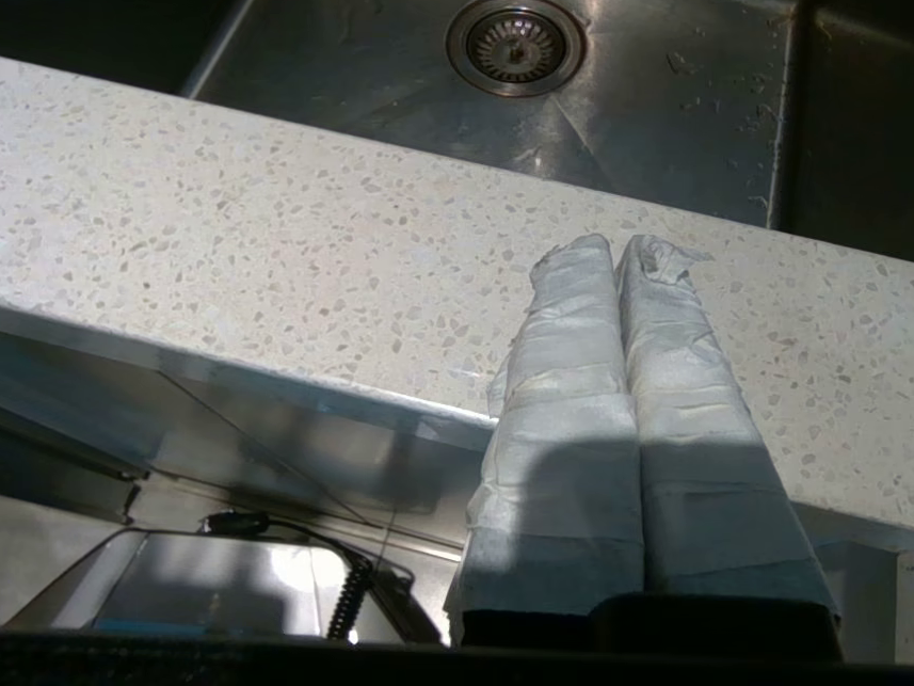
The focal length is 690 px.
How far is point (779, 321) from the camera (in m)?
0.233
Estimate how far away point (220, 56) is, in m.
0.604
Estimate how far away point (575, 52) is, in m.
0.614
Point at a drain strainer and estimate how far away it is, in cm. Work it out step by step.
Location: (516, 47)
Endpoints: (447, 45), (583, 45)
Size in pixels = 583 - 447 = 136 px
True size ~ 12.2 cm
Distance from the camera = focal length * true size / size in pixels = 690 * 12.2 / 136 = 61.9 cm
